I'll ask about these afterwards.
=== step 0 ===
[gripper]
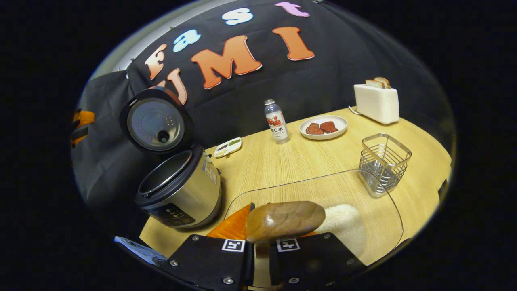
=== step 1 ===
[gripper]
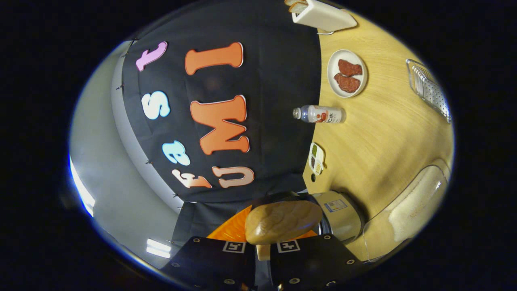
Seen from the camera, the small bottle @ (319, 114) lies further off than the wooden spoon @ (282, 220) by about 29.6 cm.
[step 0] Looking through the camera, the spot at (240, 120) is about 74.3 cm away.
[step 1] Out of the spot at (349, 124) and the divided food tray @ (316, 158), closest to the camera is the spot at (349, 124).
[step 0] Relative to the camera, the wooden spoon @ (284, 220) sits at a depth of 7.0 cm.
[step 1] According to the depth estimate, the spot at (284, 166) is 87.0 cm from the camera.
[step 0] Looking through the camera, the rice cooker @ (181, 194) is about 19.8 cm away.
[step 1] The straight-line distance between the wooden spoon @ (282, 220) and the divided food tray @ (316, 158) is 66.4 cm.
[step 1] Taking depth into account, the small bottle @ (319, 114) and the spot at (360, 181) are 27.6 cm apart.
